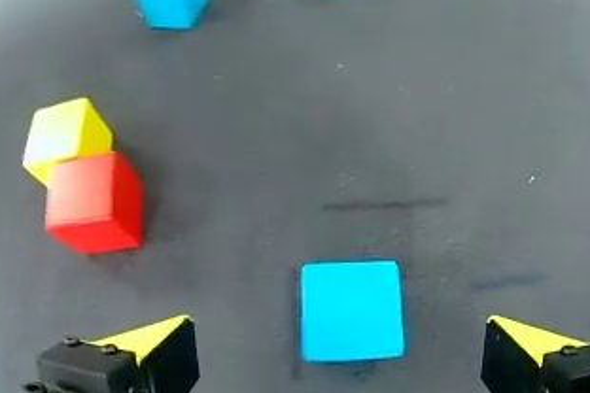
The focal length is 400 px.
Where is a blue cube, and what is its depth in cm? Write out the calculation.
Position in the image: (352, 307)
Edges: (299, 311), (403, 311)
Apparent span = 403 - 299 = 104 px
Real span ≈ 3.1 cm
Depth = focal length × real span / apparent span = 400 × 3.1 / 104 = 11.9 cm
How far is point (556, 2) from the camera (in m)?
0.246
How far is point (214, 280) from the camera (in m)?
0.144
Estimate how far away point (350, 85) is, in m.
0.191
